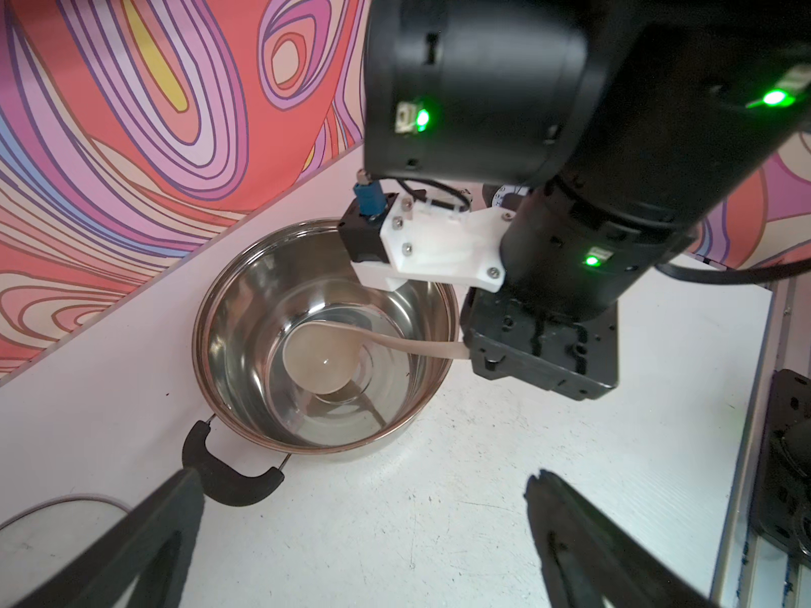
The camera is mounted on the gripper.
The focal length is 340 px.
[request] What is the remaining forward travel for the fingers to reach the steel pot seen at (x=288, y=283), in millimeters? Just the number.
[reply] 324
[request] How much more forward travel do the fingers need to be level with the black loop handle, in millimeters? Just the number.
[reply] 101
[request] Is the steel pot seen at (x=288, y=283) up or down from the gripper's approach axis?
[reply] down
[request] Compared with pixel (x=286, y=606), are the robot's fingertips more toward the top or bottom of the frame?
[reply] top
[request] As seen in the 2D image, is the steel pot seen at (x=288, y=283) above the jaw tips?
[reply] yes
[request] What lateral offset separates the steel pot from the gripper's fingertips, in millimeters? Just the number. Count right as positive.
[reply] -97
